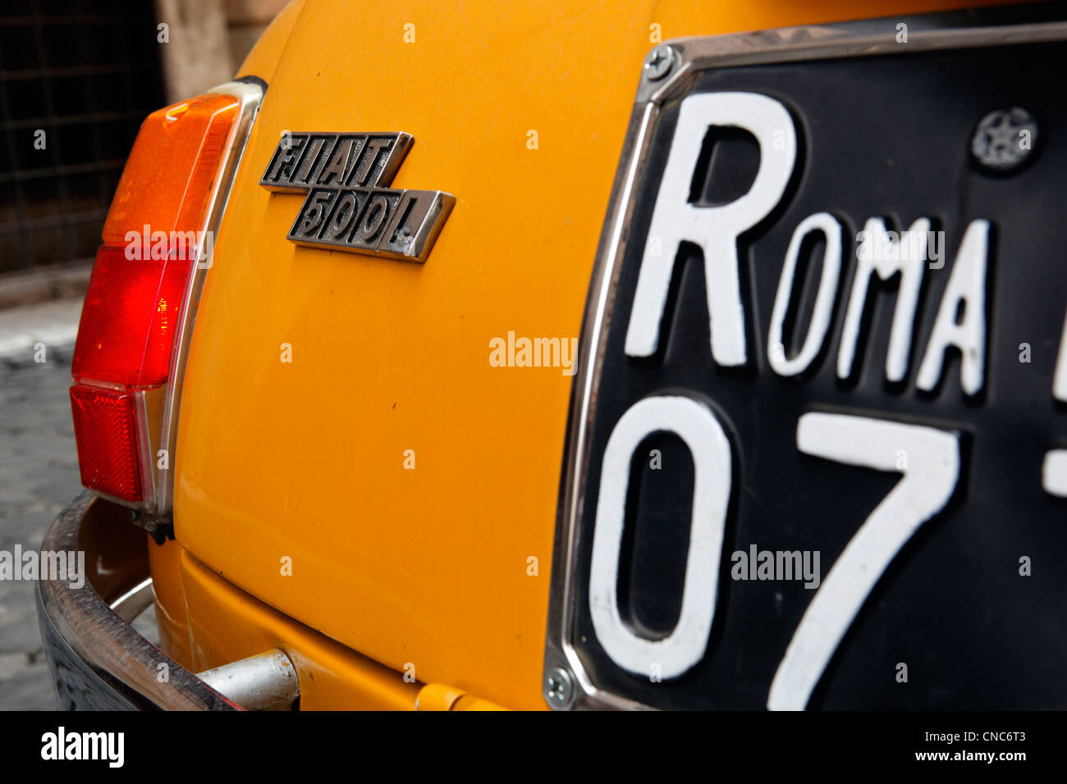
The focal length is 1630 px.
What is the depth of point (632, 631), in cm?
56.8
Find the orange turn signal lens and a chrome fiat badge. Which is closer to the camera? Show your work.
Orange turn signal lens: at (171, 170), depth ≈ 76.7 cm
Chrome fiat badge: at (355, 193), depth ≈ 65.9 cm
Depths: 65.9 < 76.7
Answer: chrome fiat badge
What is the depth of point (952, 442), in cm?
51.1
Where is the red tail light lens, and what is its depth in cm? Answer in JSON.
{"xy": [144, 291], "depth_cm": 76.5}
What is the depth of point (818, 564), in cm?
53.5
